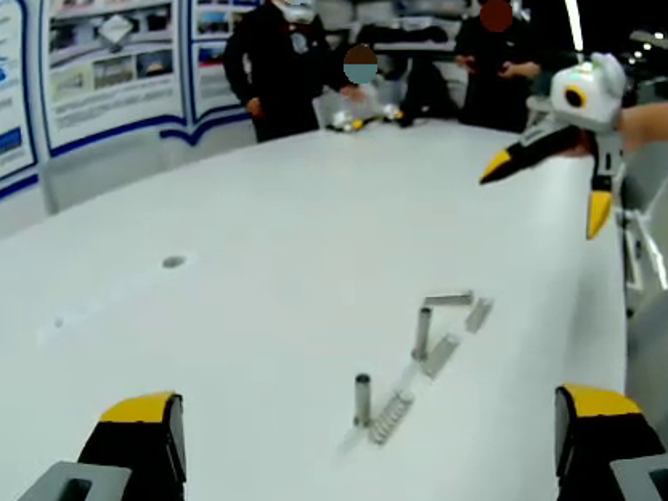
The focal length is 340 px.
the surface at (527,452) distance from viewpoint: 21 cm
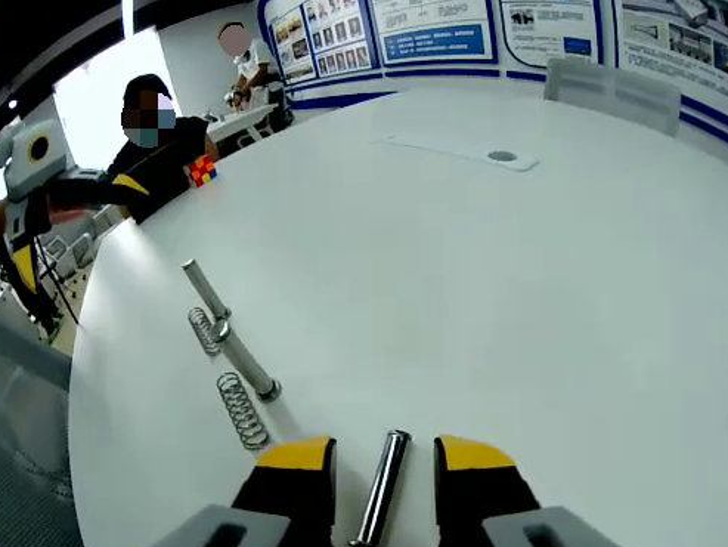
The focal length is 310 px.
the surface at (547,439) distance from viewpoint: 11 cm
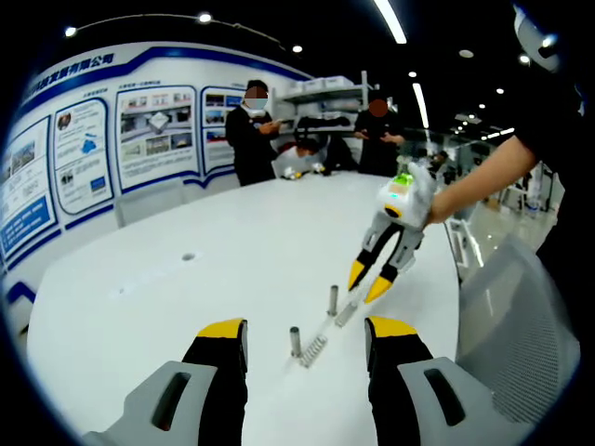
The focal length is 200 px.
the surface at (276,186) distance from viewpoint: 121 cm
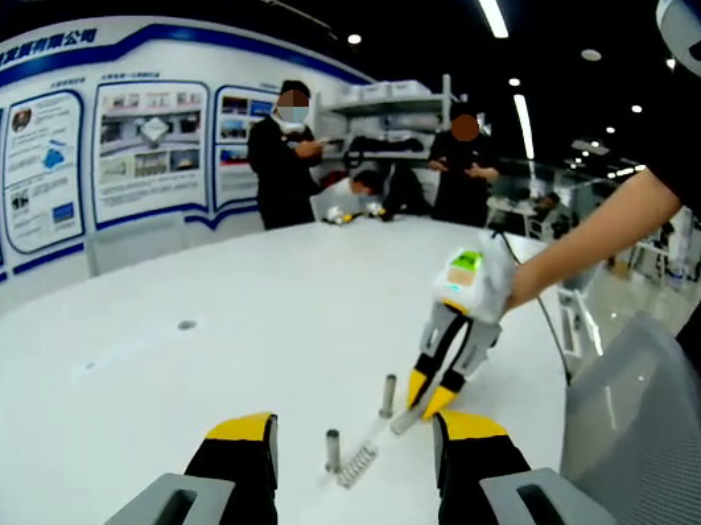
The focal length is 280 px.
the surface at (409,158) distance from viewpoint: 238 cm
